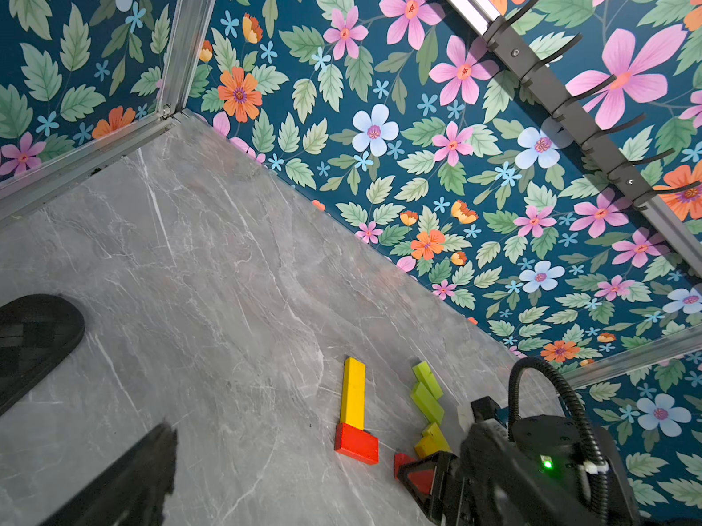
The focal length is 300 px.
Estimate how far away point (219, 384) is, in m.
0.333
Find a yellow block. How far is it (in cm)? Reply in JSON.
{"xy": [355, 367], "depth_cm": 43.5}
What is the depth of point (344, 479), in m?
0.354
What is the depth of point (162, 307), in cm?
34.1
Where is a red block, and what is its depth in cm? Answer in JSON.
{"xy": [357, 443], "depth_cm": 37.2}
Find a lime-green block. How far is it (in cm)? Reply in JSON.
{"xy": [432, 410], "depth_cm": 47.7}
